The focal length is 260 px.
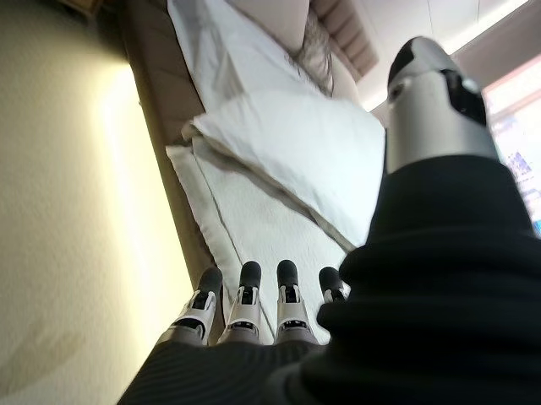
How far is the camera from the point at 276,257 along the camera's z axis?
53.4 centimetres

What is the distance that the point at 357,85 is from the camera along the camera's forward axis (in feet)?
7.786

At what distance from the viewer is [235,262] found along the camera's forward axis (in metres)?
0.510

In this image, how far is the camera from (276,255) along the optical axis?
0.537 metres

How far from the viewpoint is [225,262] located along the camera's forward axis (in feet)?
1.694
